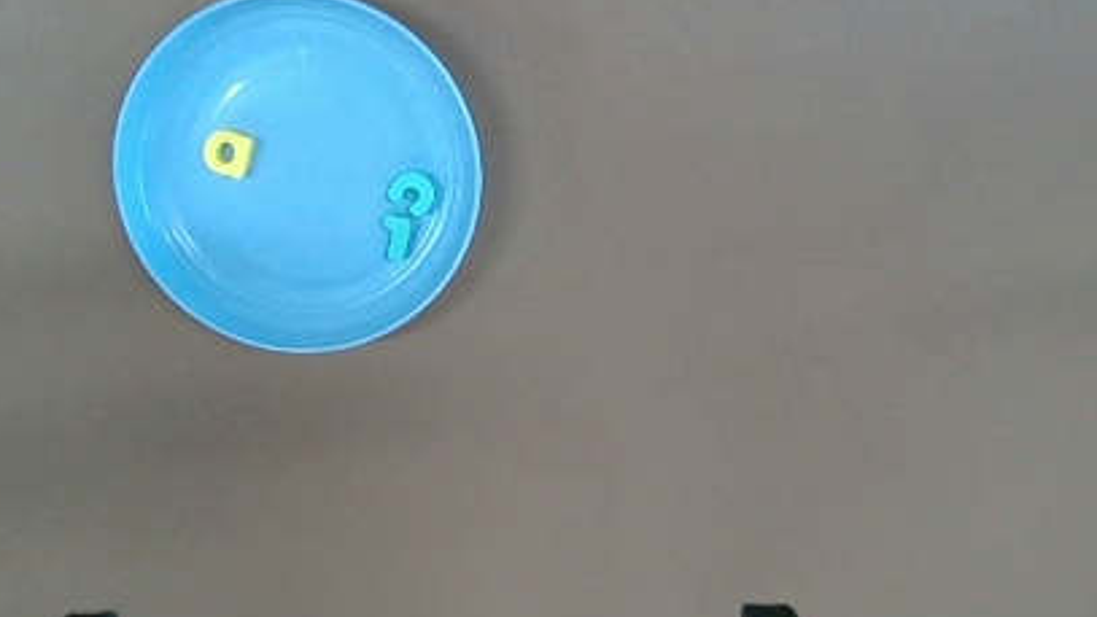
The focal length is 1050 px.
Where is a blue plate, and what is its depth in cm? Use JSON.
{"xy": [295, 146], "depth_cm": 57.4}
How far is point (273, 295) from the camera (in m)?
0.588
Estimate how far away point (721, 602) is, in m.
0.639
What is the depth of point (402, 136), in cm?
57.3
